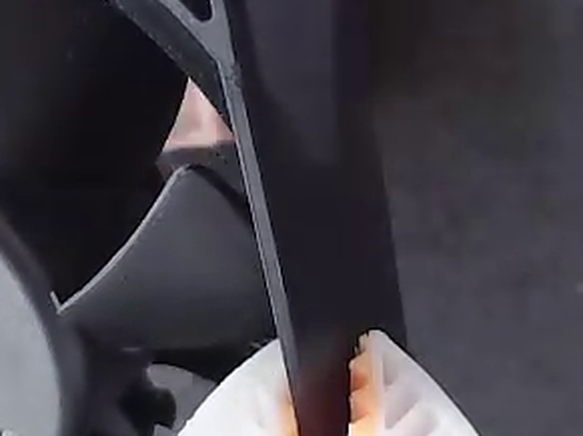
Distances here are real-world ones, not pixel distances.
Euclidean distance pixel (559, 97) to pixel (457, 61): 3.8 cm
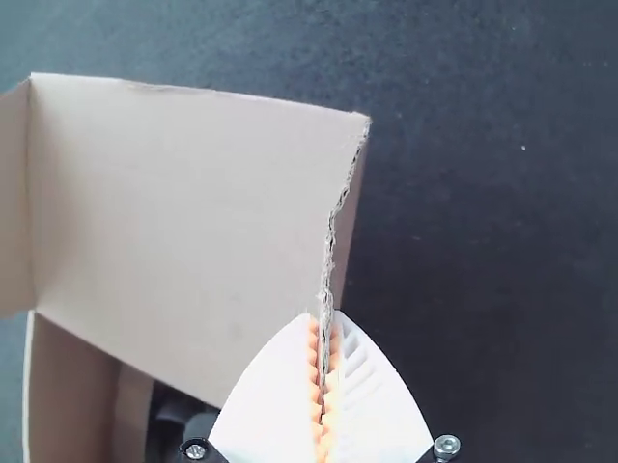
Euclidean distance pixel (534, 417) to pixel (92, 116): 26.3 cm
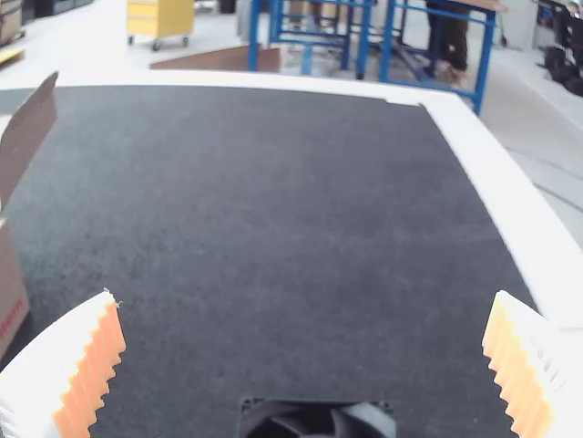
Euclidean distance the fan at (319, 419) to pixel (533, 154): 365.9 cm
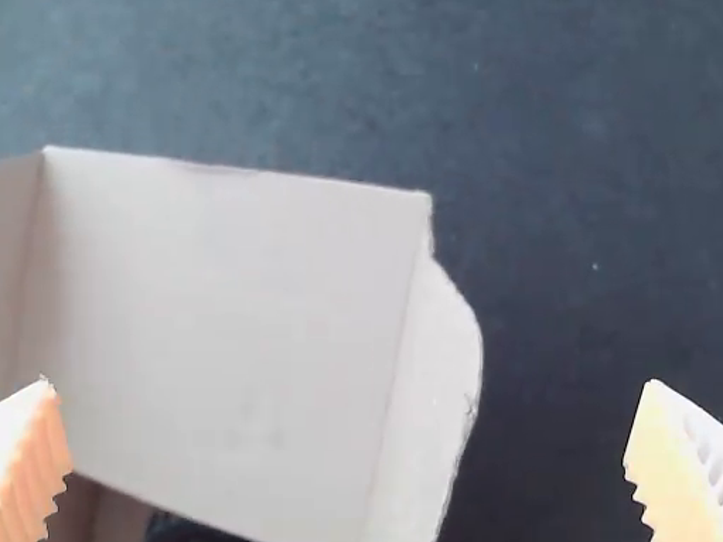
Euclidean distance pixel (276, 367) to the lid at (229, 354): 1.8 cm
